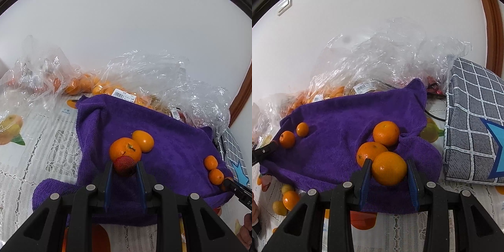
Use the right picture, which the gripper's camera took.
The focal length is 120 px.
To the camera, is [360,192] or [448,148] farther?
[448,148]

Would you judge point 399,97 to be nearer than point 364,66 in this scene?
Yes

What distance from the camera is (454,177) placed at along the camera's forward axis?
106mm

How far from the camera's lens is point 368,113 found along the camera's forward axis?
0.841 ft

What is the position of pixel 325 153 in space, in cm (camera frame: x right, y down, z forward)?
(-9.4, 4.7, 19.3)

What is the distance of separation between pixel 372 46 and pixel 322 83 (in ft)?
0.658

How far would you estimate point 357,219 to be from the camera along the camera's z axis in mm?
106

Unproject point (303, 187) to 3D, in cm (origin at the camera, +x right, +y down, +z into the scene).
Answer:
(-11.1, 8.6, 12.9)

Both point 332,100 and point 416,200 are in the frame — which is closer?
point 416,200

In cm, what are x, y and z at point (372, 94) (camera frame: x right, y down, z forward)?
(-1.2, -6.9, 25.7)

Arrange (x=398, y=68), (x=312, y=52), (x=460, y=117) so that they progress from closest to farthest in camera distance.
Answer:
(x=460, y=117)
(x=398, y=68)
(x=312, y=52)

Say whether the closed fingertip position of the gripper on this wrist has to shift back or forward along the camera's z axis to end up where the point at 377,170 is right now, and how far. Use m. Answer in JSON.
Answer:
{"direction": "back", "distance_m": 0.027}

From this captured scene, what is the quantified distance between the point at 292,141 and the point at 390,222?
25.1 centimetres

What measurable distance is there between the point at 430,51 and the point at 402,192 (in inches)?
9.69

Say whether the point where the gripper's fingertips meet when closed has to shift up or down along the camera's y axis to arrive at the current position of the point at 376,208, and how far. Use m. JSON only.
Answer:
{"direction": "down", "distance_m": 0.042}

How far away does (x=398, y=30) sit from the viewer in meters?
0.199

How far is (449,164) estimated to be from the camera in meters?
0.115

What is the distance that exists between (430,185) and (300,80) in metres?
0.567

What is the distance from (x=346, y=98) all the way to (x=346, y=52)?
0.179 m

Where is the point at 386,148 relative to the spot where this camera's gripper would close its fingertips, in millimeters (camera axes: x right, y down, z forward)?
(-3, -15, 18)

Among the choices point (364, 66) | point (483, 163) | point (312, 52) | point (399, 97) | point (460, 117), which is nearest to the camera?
point (483, 163)

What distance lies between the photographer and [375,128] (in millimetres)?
180

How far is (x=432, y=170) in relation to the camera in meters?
0.102

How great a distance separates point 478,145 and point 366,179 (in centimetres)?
15.2

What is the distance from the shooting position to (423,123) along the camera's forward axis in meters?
0.159

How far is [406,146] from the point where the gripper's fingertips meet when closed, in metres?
0.038

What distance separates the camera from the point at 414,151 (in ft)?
0.427
